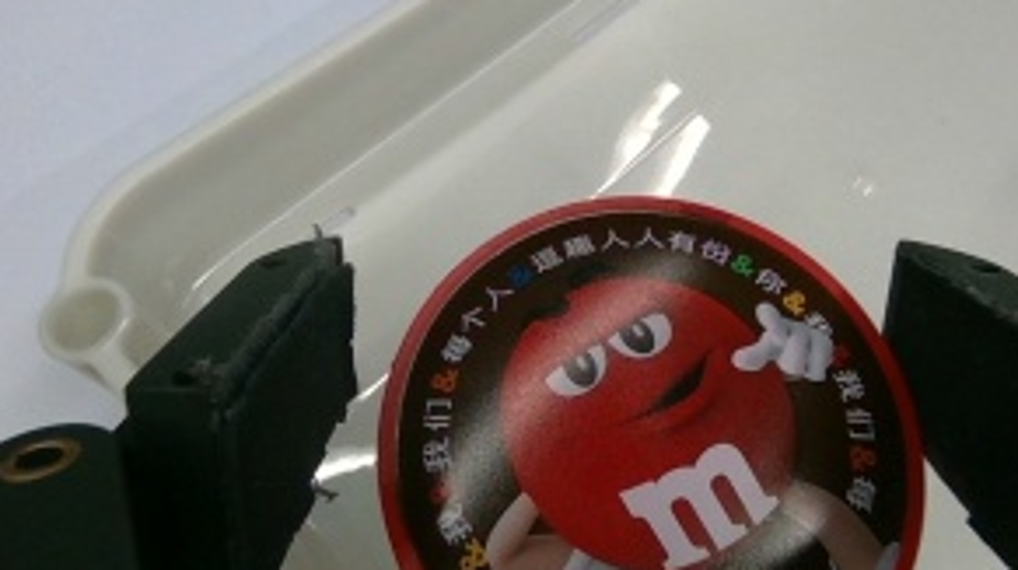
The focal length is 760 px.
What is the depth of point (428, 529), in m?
0.082
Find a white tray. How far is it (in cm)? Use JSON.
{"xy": [879, 33], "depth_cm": 22.7}
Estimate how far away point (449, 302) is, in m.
0.080
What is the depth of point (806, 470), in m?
0.073
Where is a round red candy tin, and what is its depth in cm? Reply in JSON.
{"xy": [648, 438], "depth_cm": 7.5}
